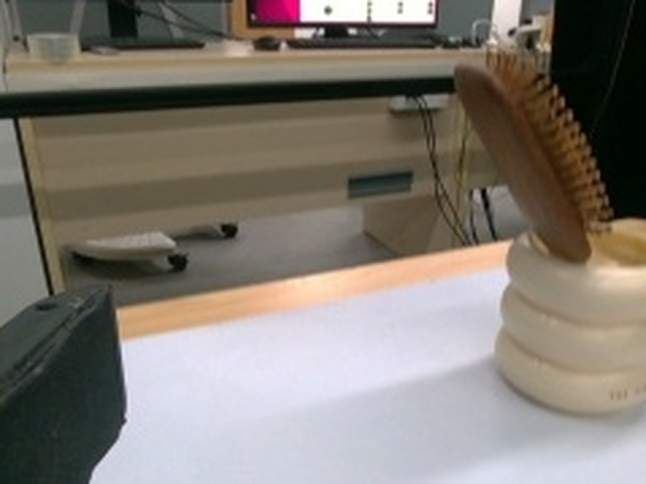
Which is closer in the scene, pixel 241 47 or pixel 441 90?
pixel 441 90

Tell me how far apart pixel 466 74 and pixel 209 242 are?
2011mm

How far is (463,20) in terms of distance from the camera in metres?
4.833

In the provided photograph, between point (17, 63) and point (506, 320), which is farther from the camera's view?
point (17, 63)

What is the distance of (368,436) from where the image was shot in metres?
0.343

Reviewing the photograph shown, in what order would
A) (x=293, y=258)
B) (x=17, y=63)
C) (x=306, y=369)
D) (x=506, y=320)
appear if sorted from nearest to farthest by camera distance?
(x=506, y=320), (x=306, y=369), (x=17, y=63), (x=293, y=258)

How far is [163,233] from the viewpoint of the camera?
2220mm

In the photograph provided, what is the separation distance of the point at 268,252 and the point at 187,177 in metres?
0.731

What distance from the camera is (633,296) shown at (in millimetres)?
322

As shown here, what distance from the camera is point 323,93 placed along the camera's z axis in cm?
121.5

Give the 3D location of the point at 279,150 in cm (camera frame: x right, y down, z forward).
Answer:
(-11.3, -23.9, 155.8)

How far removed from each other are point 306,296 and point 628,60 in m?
1.264

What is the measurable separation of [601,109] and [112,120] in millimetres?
1181

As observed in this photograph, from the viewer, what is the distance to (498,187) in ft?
6.762

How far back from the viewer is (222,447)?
0.332 m

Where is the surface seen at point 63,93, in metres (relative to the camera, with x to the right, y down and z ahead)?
(-0.444, -0.254, 1.021)

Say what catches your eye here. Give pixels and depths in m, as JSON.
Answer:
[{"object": "pale wooden desk", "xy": [271, 136], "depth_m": 1.535}]

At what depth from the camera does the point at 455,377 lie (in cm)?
40.1
